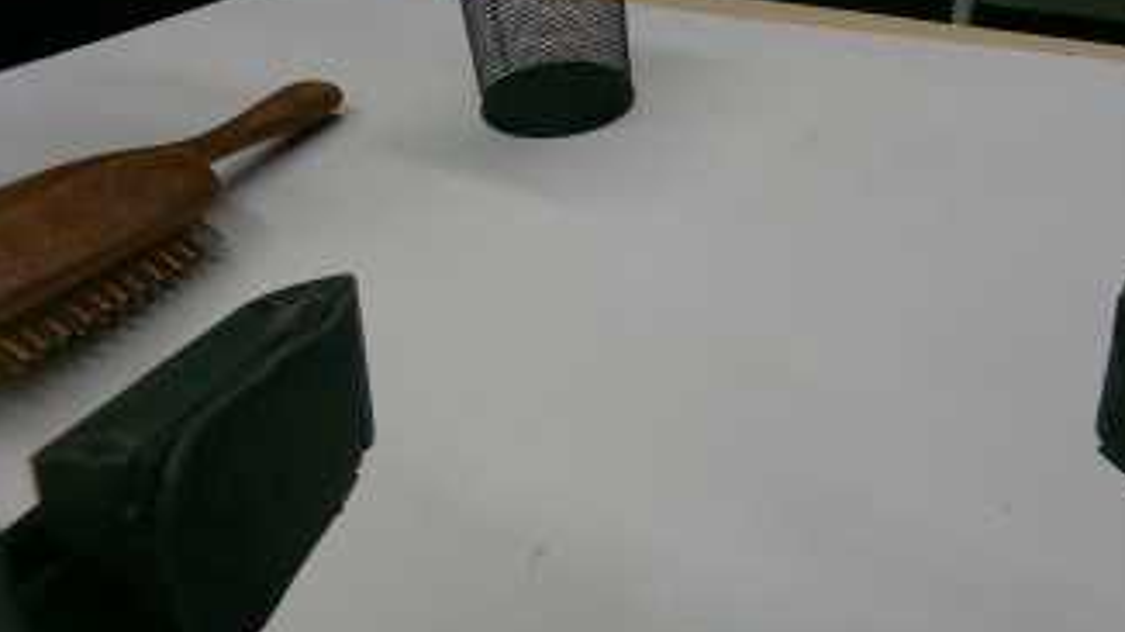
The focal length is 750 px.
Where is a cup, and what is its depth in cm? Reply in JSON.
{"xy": [543, 1], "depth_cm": 33.8}
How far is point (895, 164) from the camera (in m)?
0.336
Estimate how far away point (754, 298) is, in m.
0.268
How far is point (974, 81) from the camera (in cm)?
40.0
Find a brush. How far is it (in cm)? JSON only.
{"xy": [70, 236], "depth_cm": 25.0}
